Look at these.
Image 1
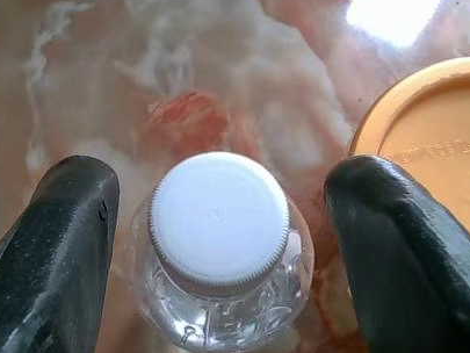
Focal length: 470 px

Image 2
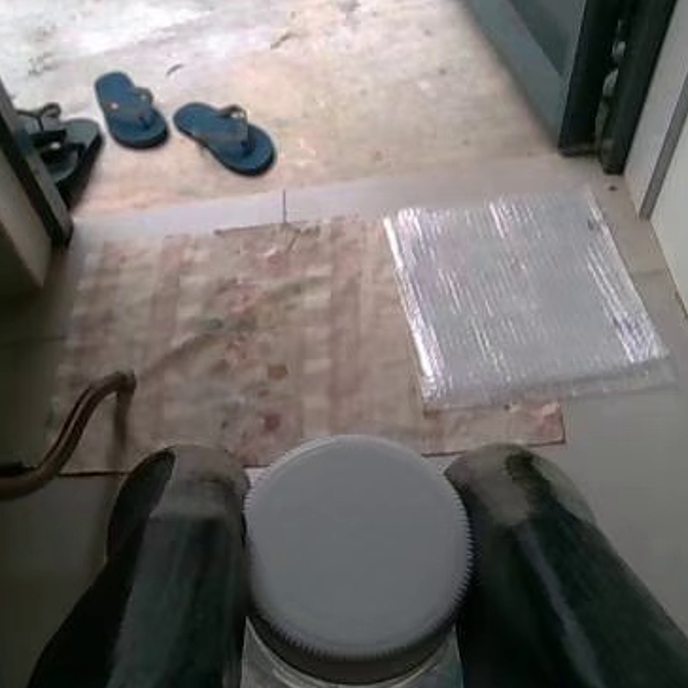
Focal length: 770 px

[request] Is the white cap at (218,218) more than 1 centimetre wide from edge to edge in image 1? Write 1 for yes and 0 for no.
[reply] 1
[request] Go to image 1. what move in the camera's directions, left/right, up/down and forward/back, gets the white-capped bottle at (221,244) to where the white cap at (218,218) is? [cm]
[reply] left 0.0 centimetres; up 0.4 centimetres; forward 0.2 centimetres
